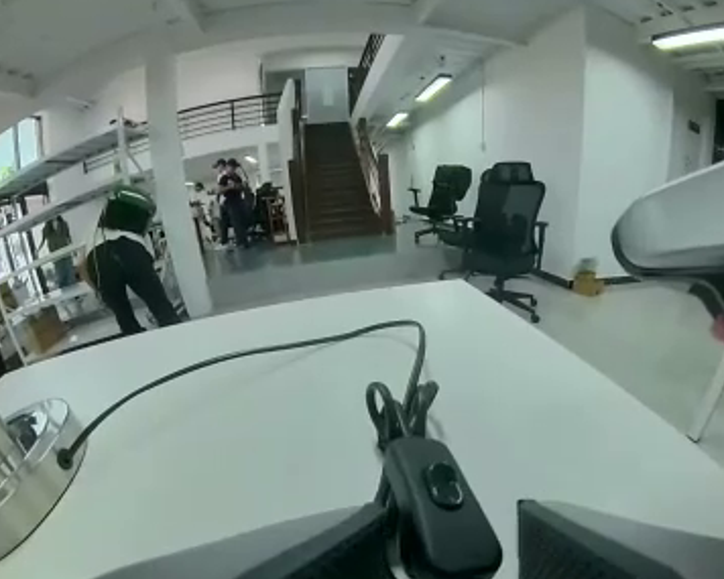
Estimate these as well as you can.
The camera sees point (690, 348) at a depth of 133.2 centimeters.
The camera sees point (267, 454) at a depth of 16.6 centimeters.
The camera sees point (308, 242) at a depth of 512.4 centimeters.
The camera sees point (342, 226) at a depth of 510.1 centimeters.
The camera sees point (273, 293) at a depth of 331.2 centimeters.
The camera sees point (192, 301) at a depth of 310.4 centimeters.
